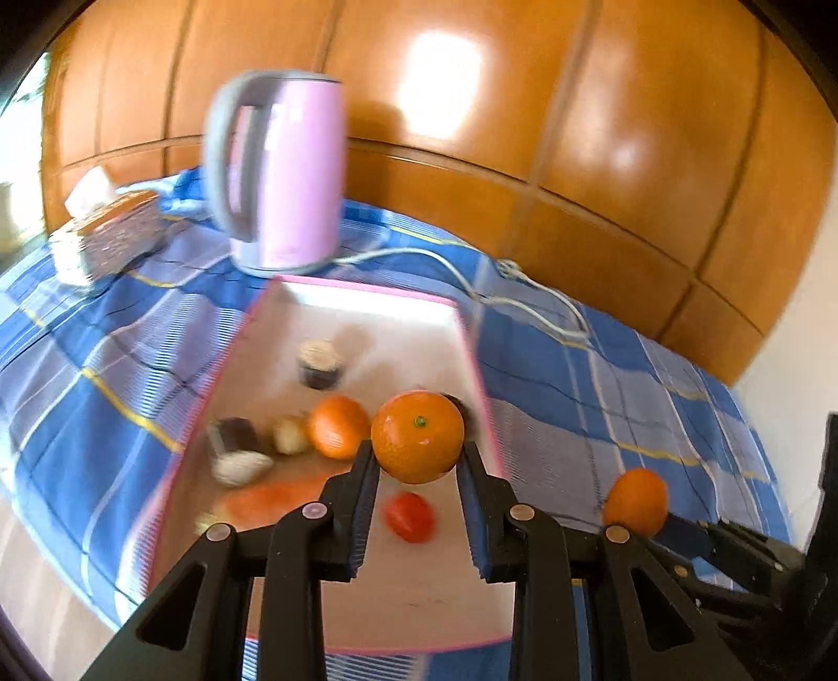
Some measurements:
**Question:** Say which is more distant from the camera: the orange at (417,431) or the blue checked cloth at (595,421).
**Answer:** the blue checked cloth

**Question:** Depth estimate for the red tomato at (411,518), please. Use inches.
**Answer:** It's 6.2 in away.

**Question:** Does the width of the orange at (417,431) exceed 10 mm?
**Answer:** Yes

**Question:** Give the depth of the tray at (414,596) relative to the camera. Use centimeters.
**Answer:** Maybe 14.1 cm.

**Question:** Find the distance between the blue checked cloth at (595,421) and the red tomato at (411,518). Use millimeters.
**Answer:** 239 mm

